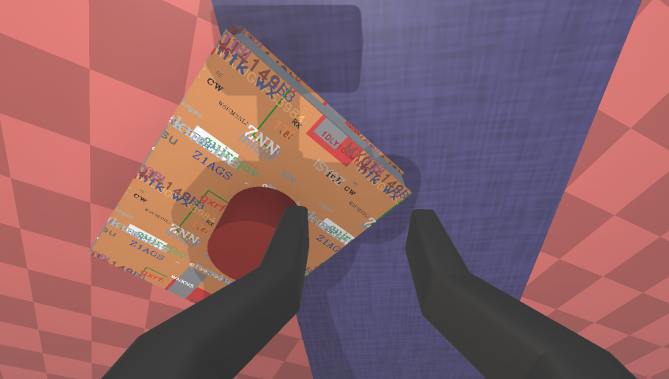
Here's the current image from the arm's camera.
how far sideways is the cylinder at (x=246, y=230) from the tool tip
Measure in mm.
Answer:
left 52 millimeters
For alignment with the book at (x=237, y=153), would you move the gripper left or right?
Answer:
left
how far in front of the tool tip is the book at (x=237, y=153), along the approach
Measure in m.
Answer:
roughly 0.075 meters
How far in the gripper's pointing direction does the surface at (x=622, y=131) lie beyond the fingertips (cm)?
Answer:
roughly 10.4 centimeters
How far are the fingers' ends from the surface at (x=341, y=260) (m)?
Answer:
roughly 0.156 meters
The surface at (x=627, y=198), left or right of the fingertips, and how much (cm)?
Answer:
right 19.2 centimeters
